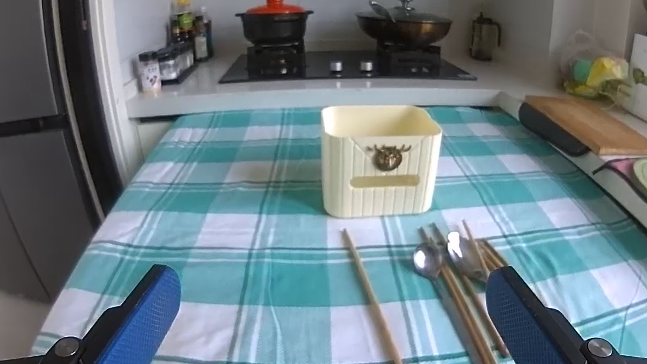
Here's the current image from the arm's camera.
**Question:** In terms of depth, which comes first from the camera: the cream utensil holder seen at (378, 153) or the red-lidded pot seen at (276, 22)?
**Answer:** Pretty sure it's the cream utensil holder.

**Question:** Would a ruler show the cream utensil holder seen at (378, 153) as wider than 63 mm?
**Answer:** Yes.

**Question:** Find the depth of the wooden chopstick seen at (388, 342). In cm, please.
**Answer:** Somewhere near 32.5 cm.

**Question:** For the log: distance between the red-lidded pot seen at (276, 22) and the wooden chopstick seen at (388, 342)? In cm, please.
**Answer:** The distance is about 95.6 cm.

